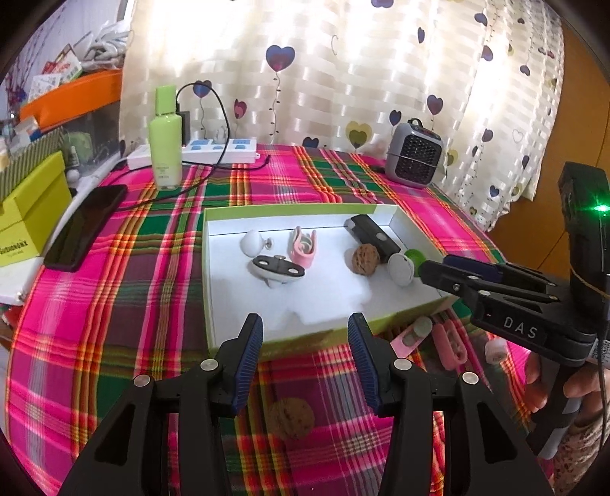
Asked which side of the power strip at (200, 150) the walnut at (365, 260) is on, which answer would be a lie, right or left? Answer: Left
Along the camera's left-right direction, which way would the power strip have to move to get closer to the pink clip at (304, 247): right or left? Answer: Right
